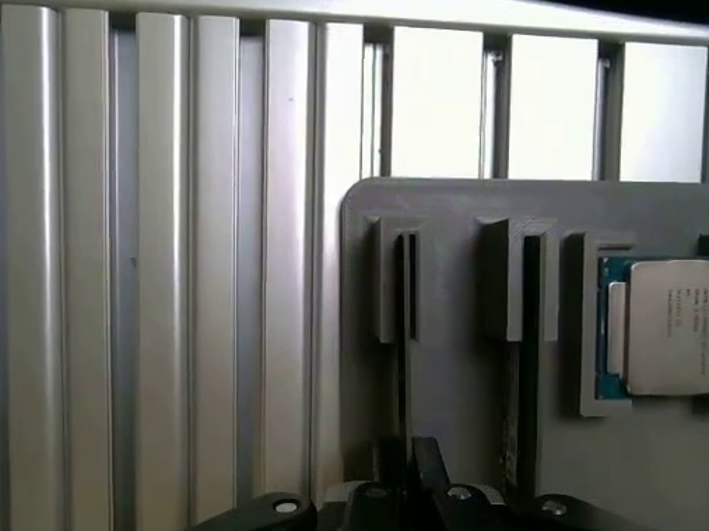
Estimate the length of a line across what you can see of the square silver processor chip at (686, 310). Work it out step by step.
Real size ~ 4.2 cm
Opposite edges: (683, 395), (688, 260)
Size in the image = sqrt((688 - 683)**2 + (395 - 260)**2) = 135 px
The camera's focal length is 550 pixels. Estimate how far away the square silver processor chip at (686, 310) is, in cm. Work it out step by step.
Depth = focal length * real size / size in the image = 550 * 4.2 / 135 = 17.1 cm
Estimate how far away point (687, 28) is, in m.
0.188
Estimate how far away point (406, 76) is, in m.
0.180
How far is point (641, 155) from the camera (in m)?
0.188
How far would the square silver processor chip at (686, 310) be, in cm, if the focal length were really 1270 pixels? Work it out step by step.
Depth = focal length * real size / size in the image = 1270 * 4.2 / 135 = 39.5 cm
